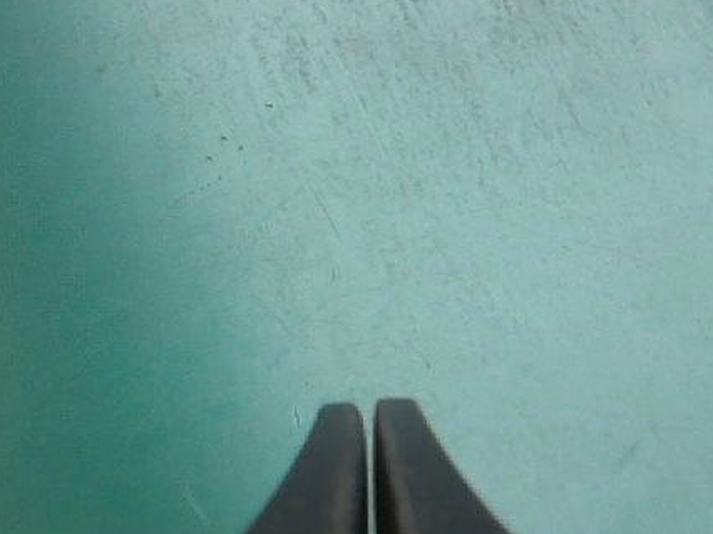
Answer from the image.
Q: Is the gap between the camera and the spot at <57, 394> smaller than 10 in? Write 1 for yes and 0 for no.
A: 0
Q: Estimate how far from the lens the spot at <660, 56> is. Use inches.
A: 17.3 in.
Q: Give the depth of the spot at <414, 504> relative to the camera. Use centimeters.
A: 8.8 cm.
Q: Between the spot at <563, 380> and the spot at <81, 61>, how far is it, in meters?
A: 0.295 m.
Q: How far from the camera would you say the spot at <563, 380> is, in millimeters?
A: 376 mm.
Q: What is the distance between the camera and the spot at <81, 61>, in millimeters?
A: 439 mm.
